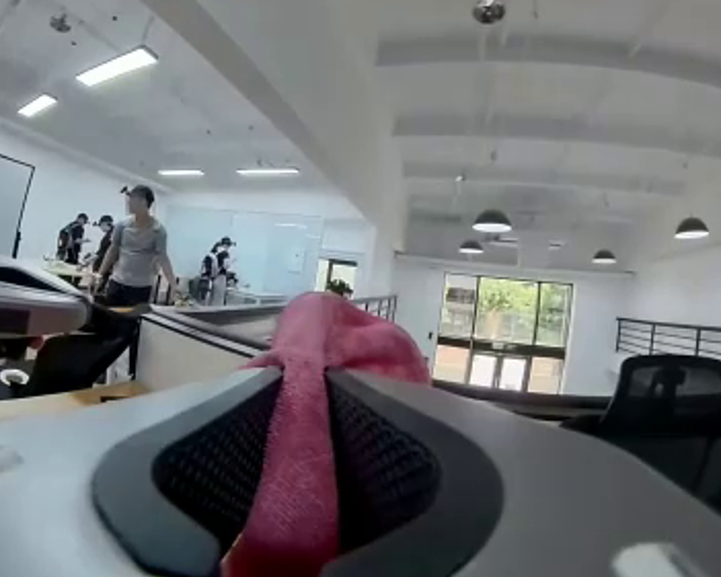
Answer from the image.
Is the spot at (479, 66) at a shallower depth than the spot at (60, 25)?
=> no
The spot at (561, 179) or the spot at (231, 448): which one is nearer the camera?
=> spot at (231, 448)
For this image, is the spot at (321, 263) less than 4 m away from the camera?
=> no
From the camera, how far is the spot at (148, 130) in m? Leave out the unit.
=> 4.46
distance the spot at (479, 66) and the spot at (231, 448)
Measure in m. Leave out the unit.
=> 3.83
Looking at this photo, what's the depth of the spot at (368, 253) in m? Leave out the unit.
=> 5.25
